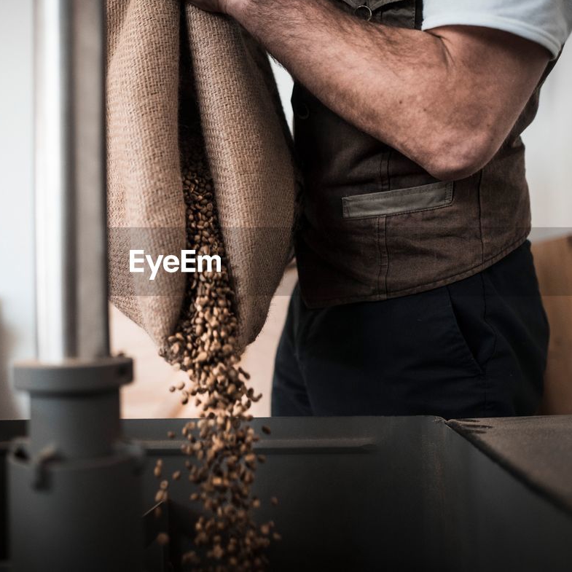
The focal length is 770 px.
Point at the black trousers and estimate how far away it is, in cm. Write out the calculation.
Pixel: (420, 350)
Opposite edges: (274, 374), (546, 329)
Span in the image = √((546 - 274)² + (374 - 329)²) = 276 px
Real span ≈ 31.8 cm
Depth = focal length × real span / span in the image = 770 × 31.8 / 276 = 88.7 cm
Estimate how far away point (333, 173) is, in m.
0.891
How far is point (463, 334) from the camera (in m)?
0.869
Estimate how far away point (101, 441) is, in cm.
42.6
